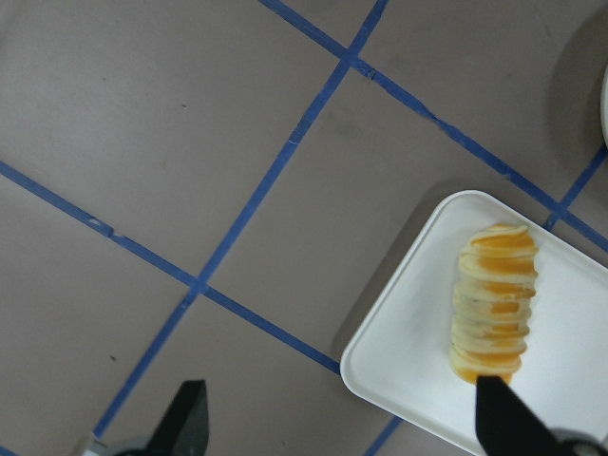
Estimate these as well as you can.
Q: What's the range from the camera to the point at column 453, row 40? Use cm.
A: 37
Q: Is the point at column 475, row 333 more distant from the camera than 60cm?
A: nope
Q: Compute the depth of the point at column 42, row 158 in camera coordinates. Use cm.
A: 37
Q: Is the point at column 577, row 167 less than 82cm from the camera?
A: yep
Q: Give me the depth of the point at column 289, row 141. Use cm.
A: 38
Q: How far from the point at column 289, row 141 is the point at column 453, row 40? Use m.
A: 0.16
